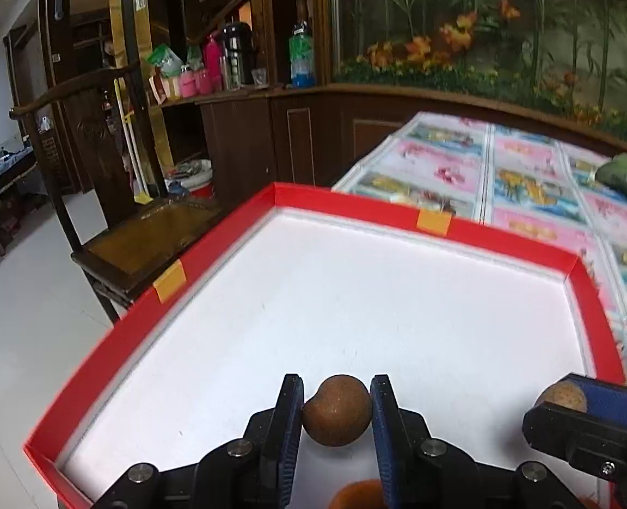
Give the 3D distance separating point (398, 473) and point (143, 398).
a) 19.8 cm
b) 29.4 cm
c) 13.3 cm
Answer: c
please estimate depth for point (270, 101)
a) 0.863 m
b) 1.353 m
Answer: b
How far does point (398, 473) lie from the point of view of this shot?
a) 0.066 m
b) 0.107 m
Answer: a
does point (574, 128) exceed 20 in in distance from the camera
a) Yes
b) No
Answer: a
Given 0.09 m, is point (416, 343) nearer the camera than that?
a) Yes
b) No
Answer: b
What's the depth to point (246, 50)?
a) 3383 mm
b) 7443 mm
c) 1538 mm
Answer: c
